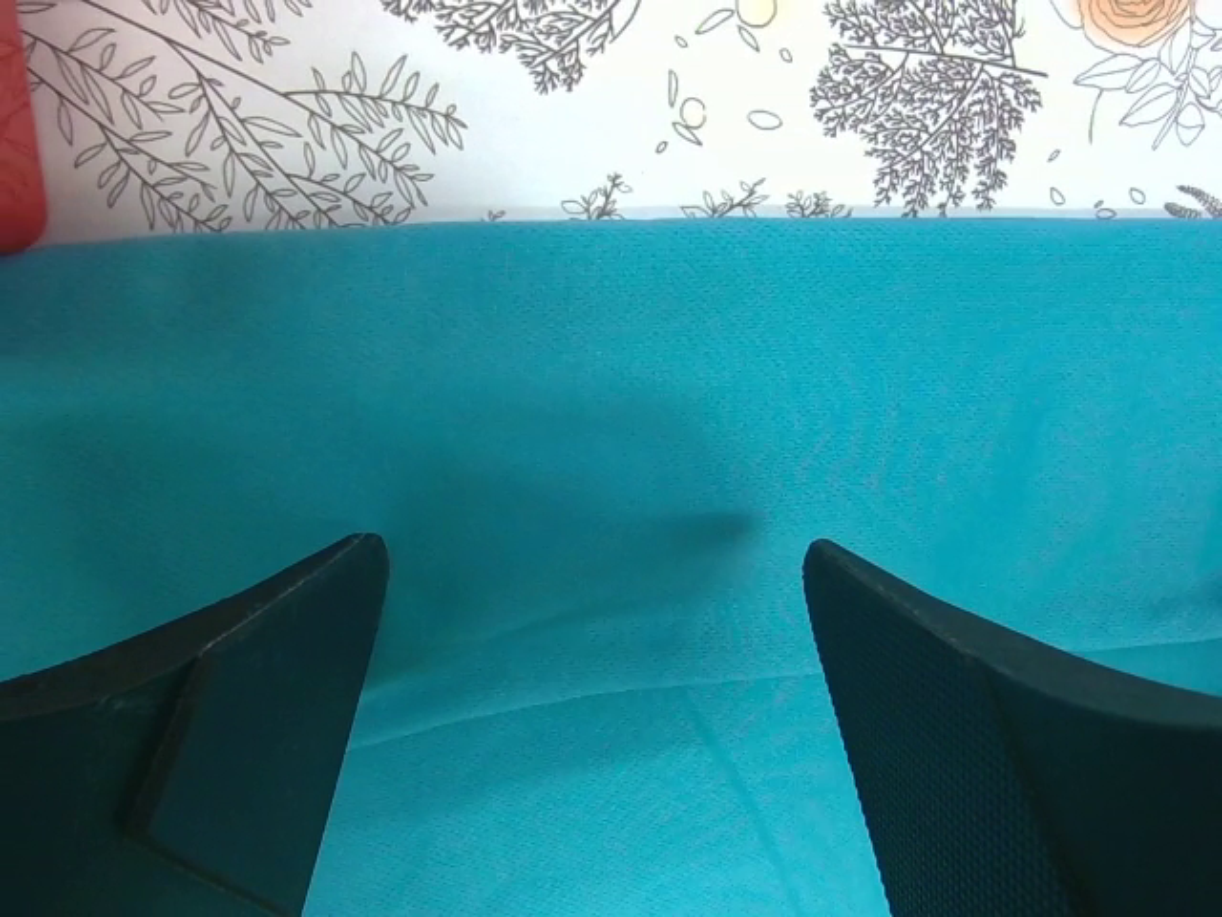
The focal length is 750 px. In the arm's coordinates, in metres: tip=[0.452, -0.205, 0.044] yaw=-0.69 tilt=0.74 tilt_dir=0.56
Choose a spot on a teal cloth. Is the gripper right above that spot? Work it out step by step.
Teal cloth: pixel (596, 430)
Going straight down, the gripper lands at: (569, 534)
Offset right in the image ≈ 0.006 m
Offset up in the image ≈ 0.023 m
Image right, in the arm's axes = (cos(yaw), sin(yaw)) = (cos(-0.69), sin(-0.69)) = (0.771, -0.637)
Image up, in the arm's axes = (-sin(yaw), cos(yaw)) = (0.637, 0.771)
Move = offset right × image right + offset up × image up = 0.006 × (0.771, -0.637) + 0.023 × (0.637, 0.771) = (0.019, 0.014) m
New position = tip + move = (0.452, -0.205) + (0.019, 0.014) = (0.471, -0.191) m
Distance to move = √(0.019² + 0.014²) = 0.024 m
Lined up (within 0.02 m)? 0.024 ≥ 0.02, so no
